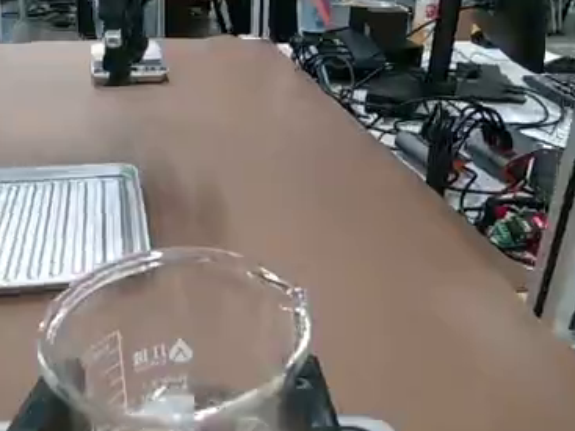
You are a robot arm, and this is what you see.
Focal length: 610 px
- Next: the surface at <301, 155> or the surface at <278, 90>, which is closer to the camera?
- The surface at <301, 155>.
- Can you measure the surface at <386, 21> to the surface at <282, 212> in centimeters?
- 78.5 cm.
- In this picture, how far from the camera is the surface at <530, 119> in centimeters?
- 106.5 cm.
- Please tell me the depth of the surface at <282, 212> as seen from the camera. Give it in centimeters.
- 69.0 cm.
- The surface at <289, 387> closer than 6 cm to the lens? (yes/no)
- No.
